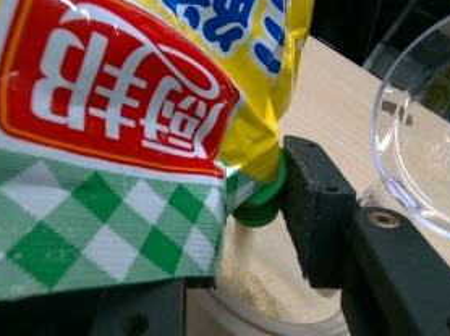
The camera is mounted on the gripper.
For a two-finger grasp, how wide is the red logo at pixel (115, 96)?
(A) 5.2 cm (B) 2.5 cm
B

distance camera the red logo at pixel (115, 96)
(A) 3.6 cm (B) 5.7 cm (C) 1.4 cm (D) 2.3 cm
B

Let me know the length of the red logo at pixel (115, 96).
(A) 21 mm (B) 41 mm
B

